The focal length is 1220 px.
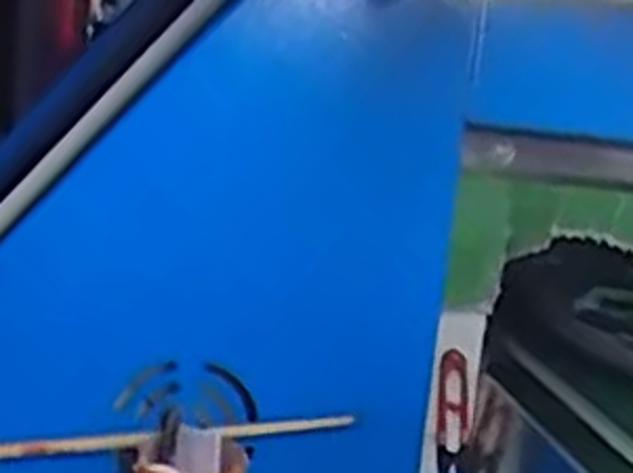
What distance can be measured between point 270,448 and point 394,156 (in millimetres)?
236

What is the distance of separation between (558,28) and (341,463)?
1.619 ft

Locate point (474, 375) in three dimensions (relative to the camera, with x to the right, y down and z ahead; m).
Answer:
(0.109, 0.096, 0.836)

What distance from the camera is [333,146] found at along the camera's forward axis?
783 mm

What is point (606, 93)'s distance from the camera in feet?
3.776

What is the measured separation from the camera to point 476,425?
2.749ft

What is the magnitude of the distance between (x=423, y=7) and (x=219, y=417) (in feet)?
0.952

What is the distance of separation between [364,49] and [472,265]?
0.163 meters

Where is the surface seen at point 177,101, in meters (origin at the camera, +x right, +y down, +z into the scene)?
(-0.092, -0.090, 0.834)

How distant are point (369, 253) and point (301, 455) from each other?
163 mm

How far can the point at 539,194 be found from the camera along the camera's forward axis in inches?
32.80

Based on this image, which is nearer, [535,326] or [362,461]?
[362,461]

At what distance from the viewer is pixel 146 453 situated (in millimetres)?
753

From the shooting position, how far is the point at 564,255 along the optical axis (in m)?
1.217

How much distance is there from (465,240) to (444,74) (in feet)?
0.381

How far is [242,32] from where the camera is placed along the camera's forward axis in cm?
78.6

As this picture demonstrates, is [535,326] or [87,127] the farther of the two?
[535,326]

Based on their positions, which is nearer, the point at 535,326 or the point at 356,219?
the point at 356,219

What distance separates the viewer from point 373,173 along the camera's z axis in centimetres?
78.5

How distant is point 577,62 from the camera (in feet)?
3.747

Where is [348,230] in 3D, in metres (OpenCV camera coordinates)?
(0.021, -0.004, 0.793)
